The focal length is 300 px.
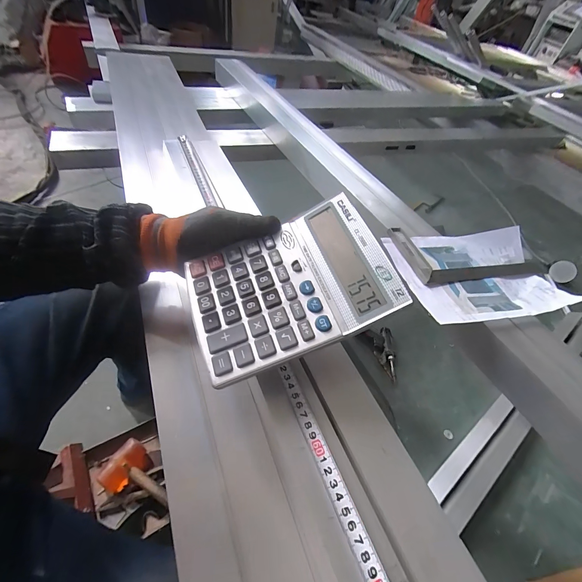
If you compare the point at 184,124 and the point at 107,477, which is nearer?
the point at 107,477

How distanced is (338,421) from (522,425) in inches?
43.42

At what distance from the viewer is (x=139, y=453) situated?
2.388 ft

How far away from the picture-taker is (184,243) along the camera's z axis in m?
0.32

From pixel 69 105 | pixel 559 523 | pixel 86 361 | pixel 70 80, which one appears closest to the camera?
pixel 86 361

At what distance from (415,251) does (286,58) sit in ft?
6.90

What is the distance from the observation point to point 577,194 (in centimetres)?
125.1

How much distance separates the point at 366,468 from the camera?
26.7 centimetres

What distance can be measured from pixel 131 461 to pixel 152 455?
0.209 ft

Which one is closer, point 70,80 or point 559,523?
point 559,523

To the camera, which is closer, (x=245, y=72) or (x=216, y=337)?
(x=216, y=337)

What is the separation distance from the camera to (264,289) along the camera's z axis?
297 millimetres

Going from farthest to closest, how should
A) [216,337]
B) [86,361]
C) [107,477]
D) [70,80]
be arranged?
[70,80], [107,477], [86,361], [216,337]

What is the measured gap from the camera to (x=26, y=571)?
0.32 m

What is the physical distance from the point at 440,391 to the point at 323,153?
3.150 ft

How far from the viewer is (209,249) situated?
0.33 metres

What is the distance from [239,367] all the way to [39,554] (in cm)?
32.5

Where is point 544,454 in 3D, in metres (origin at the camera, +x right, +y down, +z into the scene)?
(0.868, 0.558, 1.025)

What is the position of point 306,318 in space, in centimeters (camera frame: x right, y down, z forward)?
(1.5, 2.6, 27.8)

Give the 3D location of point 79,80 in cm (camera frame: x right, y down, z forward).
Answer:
(-114.4, -113.7, 161.9)

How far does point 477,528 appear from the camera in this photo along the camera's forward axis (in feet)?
2.71

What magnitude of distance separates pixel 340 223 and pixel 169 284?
11.10 inches

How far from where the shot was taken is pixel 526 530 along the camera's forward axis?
2.851 feet
